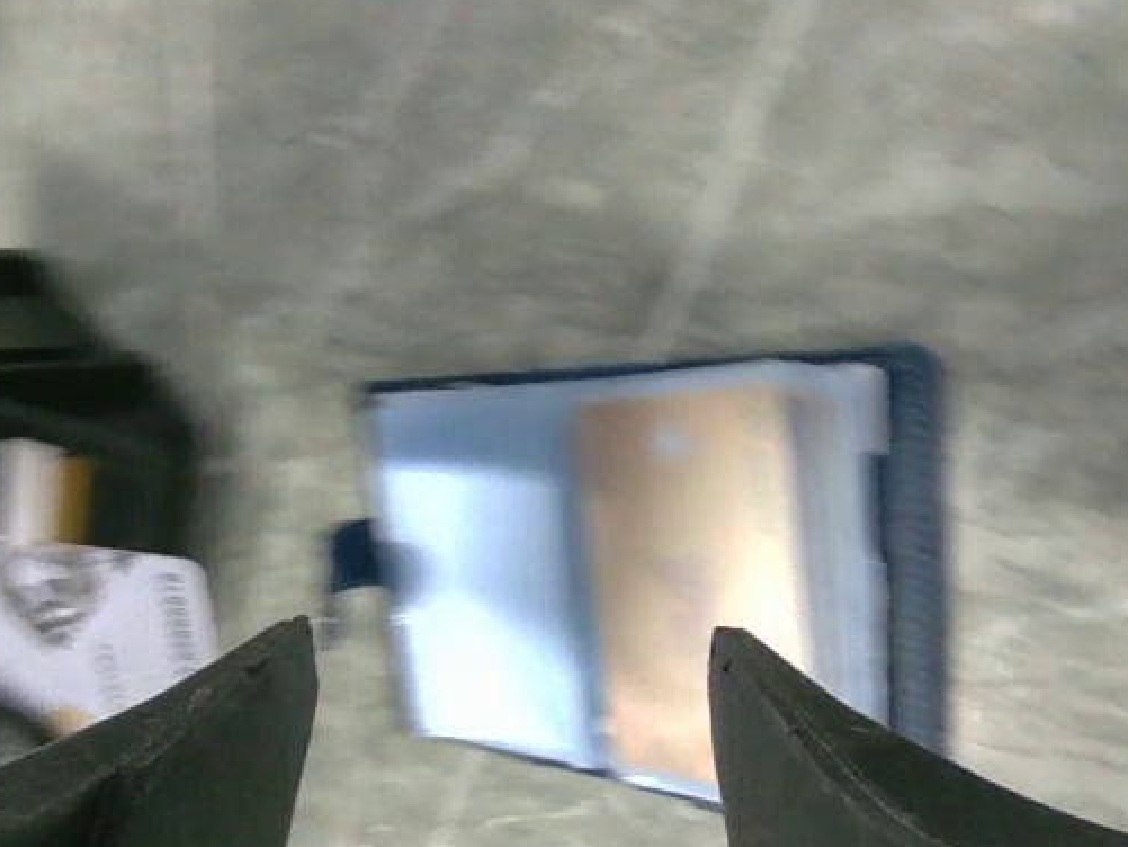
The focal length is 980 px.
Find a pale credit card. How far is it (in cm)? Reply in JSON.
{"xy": [73, 627], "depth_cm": 17.0}
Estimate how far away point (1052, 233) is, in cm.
16.9
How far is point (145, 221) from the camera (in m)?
0.359
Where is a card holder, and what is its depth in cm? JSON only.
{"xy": [516, 573], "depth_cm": 24.8}
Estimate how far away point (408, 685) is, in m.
0.285
